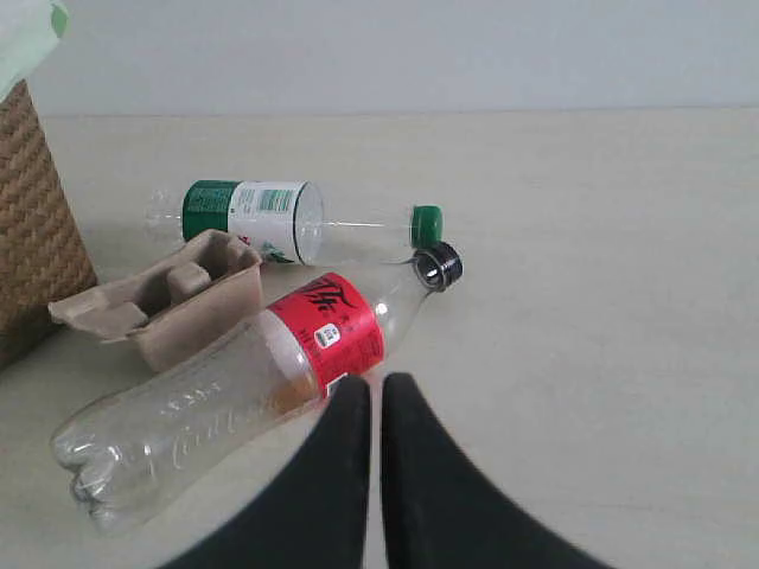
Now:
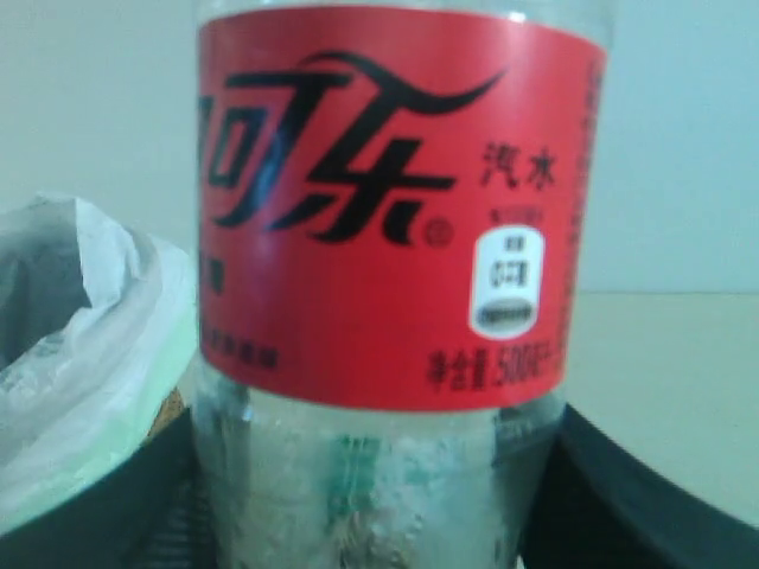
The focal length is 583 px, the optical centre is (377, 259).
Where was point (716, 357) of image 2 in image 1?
[534, 146]
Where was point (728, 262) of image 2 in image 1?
[555, 75]
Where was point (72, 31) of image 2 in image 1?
out of view
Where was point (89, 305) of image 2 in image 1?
out of view
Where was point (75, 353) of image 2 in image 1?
out of view
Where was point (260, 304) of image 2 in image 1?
out of view
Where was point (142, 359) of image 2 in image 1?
out of view
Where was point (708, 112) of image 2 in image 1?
out of view
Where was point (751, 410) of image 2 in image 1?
[553, 177]
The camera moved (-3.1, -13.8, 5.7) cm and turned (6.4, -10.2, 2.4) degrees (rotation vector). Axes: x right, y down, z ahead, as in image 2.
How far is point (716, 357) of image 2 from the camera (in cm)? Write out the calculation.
Match in image 1: (534, 146)
Lens distortion: small
Corrected for the turn = (534, 146) rotated by (-6.4, 10.2, -2.4) degrees = (645, 198)
Shift in y = 198 − 357 = -159 px
Pixels from centre = 198 − 259 = -61 px
Depth = (focal length × move down − pixels from centre × move ahead) ÷ shift = (583 × (-13.8) − (-61) × 5.7) ÷ (-159) = (-8045.4 − (-347.7)) ÷ (-159) = -7697.7 ÷ (-159) = 48.4 cm
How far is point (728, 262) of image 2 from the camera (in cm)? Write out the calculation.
Match in image 1: (555, 75)
Lens distortion: small
Corrected for the turn = (555, 75) rotated by (-6.4, 10.2, -2.4) degrees = (662, 124)
Shift in y = 124 − 262 = -138 px
Pixels from centre = 124 − 259 = -135 px
Depth = (focal length × move down − pixels from centre × move ahead) ÷ shift = (583 × (-13.8) − (-135) × 5.7) ÷ (-138) = (-8045.4 − (-769.5)) ÷ (-138) = -7275.9 ÷ (-138) = 52.7 cm
